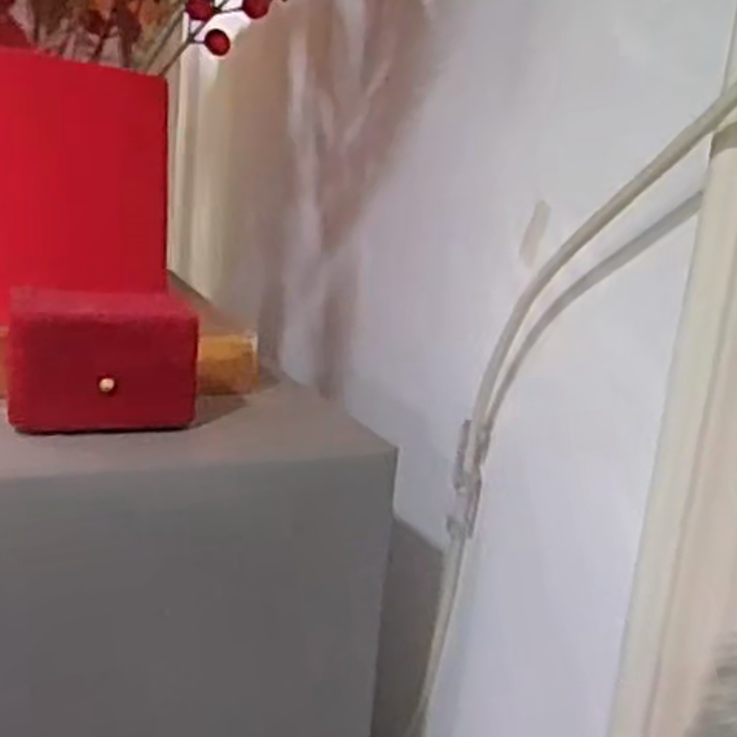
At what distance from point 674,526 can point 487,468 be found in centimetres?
15.6

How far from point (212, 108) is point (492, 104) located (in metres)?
0.529

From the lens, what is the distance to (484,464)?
1.589 feet

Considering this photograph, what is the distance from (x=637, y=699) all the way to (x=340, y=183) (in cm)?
43.1

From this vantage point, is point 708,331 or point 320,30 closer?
point 708,331

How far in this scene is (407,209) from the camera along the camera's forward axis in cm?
57.3

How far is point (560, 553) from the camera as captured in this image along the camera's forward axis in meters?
0.428

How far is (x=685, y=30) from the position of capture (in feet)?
1.106

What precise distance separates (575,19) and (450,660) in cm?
35.4

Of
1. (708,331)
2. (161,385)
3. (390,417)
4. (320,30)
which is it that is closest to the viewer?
(708,331)

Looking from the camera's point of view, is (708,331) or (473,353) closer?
(708,331)

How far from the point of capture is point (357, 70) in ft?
2.080

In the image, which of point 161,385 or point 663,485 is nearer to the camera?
point 663,485

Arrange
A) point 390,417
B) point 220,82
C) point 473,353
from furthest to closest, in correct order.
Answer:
point 220,82, point 390,417, point 473,353

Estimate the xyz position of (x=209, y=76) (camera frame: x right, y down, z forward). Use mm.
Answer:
(-154, -293, 949)

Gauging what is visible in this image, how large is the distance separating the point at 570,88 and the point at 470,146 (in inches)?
3.76

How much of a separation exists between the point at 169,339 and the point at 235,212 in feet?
1.642

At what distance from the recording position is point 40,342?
39.3cm

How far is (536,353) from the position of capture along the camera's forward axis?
1.460ft

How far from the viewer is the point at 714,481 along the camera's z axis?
32.1cm

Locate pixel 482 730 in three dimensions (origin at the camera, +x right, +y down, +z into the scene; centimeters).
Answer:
(6.5, 20.3, 48.6)

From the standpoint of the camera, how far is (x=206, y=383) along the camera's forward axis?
0.500 m

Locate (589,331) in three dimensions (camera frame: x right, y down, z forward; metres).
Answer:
(0.104, -0.017, 0.406)
